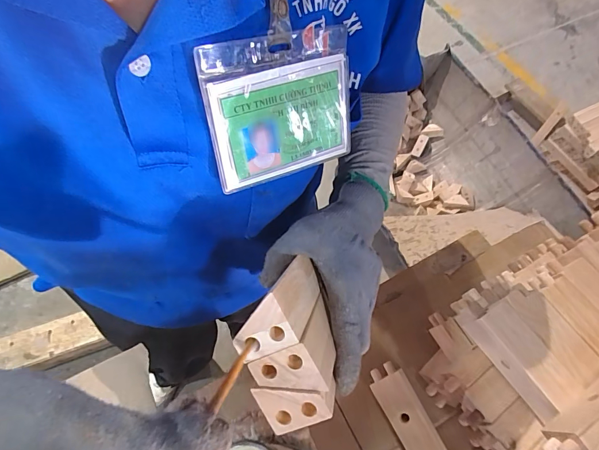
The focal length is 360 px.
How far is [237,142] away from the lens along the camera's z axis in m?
0.217

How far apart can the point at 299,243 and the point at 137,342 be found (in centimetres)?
27.7

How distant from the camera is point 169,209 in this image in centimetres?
24.0

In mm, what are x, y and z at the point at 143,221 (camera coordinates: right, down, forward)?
(-101, -2, 232)

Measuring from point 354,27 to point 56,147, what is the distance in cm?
18.7

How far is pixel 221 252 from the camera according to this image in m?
0.297

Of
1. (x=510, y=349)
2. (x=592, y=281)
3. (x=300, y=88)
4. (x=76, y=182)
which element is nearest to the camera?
(x=76, y=182)

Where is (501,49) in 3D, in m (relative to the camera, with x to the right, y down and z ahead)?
(1.061, -0.922, 1.881)

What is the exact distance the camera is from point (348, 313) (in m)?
0.259

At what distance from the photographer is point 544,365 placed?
31.7 centimetres

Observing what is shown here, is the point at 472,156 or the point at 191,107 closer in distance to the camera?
the point at 191,107

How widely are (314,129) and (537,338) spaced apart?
281 mm

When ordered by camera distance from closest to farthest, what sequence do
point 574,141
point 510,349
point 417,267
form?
point 510,349
point 417,267
point 574,141

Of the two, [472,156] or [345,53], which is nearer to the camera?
[345,53]

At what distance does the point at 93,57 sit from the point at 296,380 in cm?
20.8

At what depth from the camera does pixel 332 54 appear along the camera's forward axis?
230 millimetres

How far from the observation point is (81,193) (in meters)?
0.203

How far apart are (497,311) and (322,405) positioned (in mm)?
214

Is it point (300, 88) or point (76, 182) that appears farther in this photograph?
point (300, 88)

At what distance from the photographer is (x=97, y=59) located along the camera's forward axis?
0.181 metres

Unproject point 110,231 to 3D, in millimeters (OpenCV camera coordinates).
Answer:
(-118, 4, 223)

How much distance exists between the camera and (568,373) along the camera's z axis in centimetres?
31.5

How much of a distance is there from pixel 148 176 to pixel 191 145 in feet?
0.117
